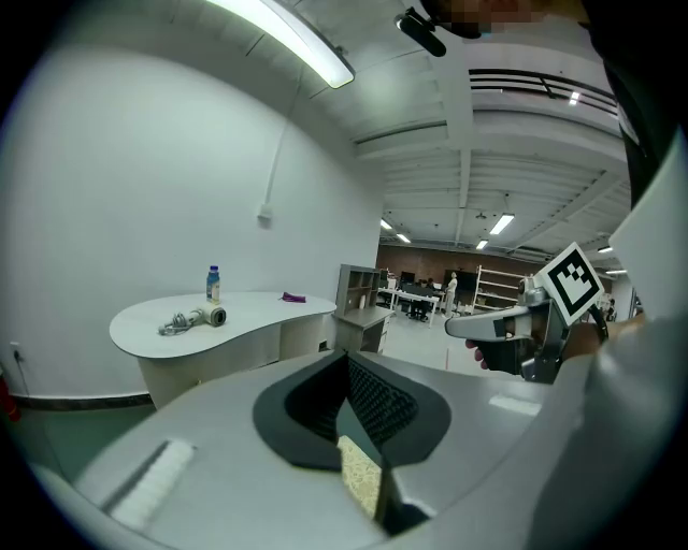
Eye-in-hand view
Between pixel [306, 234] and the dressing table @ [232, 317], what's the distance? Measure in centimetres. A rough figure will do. 98
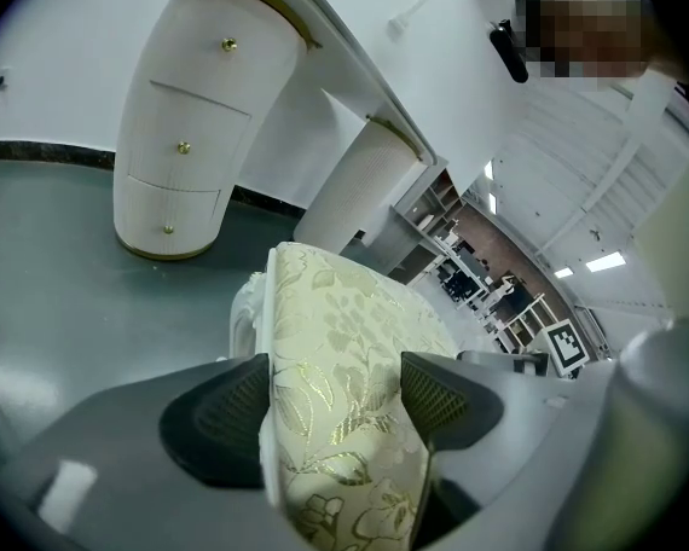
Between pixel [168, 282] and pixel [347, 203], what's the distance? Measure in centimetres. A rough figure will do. 72
